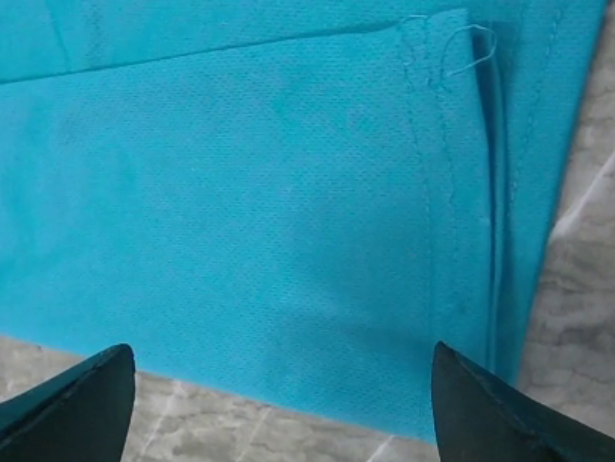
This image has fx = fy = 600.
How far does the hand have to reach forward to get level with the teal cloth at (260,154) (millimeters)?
69 mm.

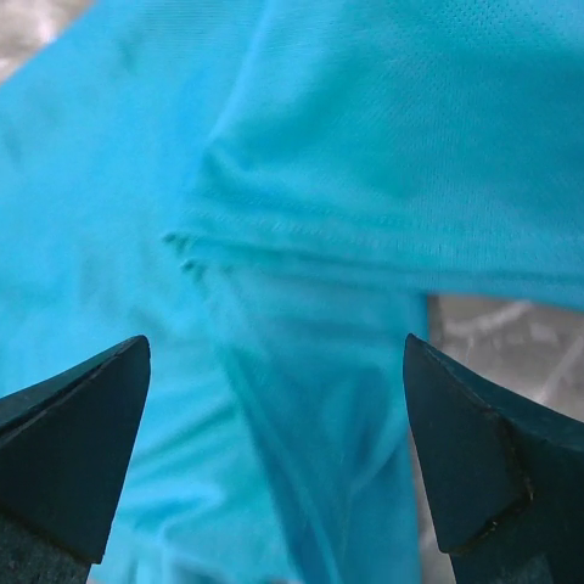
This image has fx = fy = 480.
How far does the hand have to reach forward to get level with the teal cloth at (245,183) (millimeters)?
67 mm.

